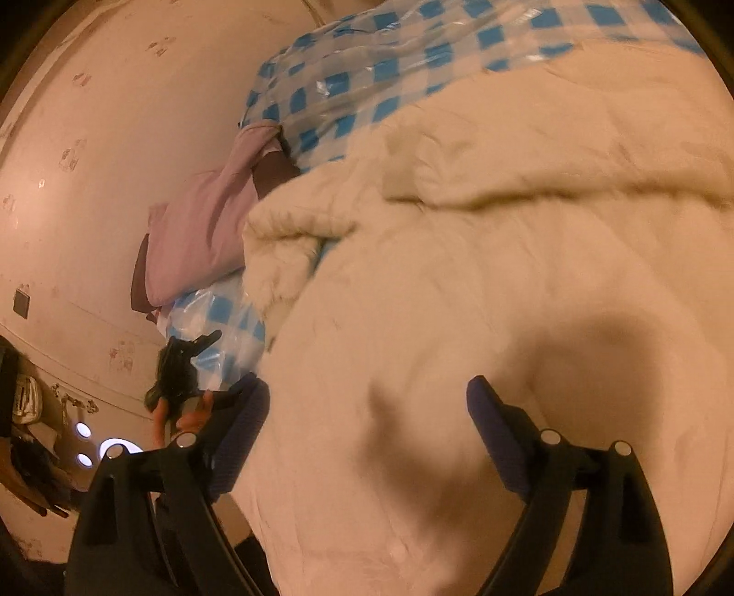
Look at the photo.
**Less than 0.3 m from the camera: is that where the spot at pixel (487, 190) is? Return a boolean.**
true

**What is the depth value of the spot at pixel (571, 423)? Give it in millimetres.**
100

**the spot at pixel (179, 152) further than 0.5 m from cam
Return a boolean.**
true

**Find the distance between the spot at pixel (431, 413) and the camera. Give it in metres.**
0.147

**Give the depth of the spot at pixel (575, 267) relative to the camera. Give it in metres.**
0.130

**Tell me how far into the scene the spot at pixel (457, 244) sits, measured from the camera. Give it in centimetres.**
20.0

